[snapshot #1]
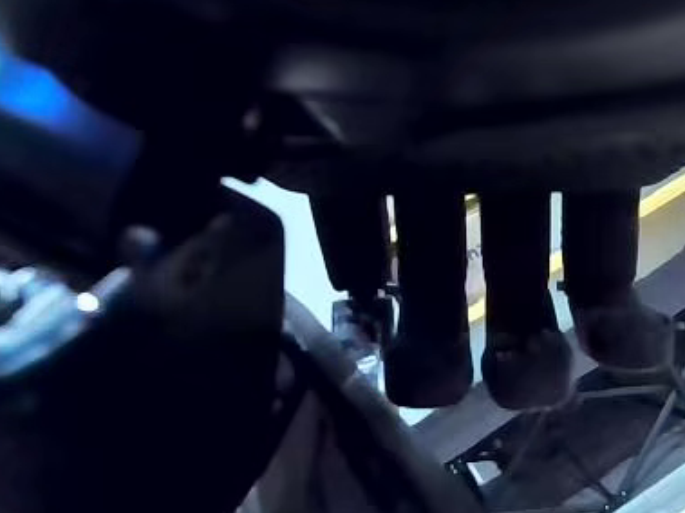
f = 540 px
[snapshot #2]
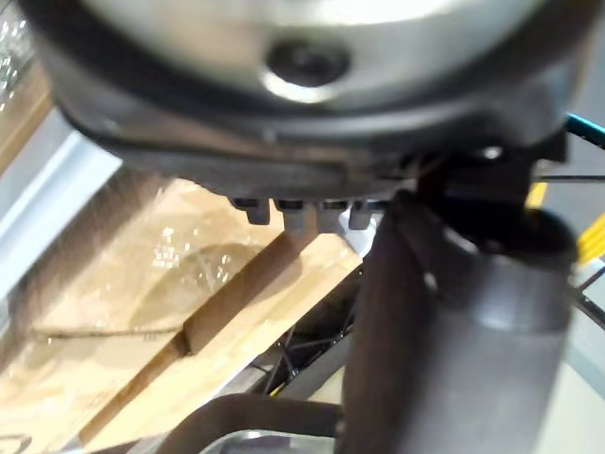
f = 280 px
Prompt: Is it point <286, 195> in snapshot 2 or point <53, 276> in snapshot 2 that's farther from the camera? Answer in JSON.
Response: {"answer": "point <53, 276> in snapshot 2"}

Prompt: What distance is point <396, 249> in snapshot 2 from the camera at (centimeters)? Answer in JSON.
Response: {"answer_cm": 5.5}

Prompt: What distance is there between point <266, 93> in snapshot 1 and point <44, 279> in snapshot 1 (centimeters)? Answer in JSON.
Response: {"answer_cm": 3.1}

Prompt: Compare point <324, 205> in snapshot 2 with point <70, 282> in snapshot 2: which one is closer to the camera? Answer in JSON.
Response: {"answer": "point <324, 205> in snapshot 2"}

